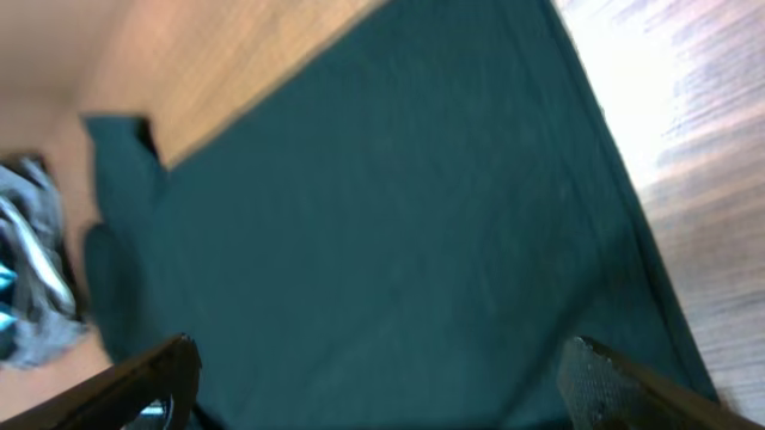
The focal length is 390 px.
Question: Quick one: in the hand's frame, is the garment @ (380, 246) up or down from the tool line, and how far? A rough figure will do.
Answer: Down 6 cm.

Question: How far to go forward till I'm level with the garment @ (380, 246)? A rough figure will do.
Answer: Around 16 cm.

